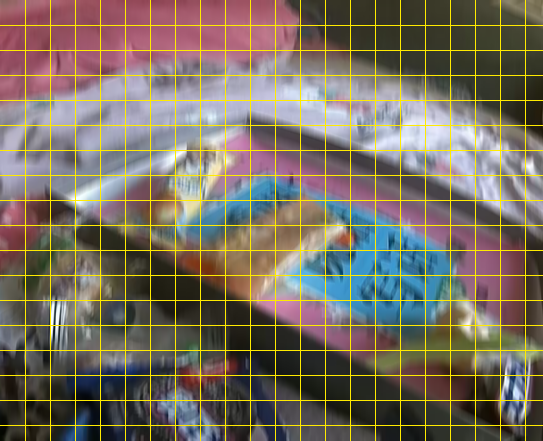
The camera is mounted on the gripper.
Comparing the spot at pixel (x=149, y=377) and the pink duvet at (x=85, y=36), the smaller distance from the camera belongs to the spot at pixel (x=149, y=377).
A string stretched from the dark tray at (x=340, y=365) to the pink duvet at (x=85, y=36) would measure 745 mm.
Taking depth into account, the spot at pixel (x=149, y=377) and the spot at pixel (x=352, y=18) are 2217 mm apart.
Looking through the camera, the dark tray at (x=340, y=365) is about 132 mm away.
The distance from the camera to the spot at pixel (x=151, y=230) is 208 mm.
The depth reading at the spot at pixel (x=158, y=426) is 93 mm.
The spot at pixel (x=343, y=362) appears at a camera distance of 130 mm.
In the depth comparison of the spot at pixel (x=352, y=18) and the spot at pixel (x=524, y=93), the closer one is the spot at pixel (x=524, y=93).
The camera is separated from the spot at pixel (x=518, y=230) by 275 mm.
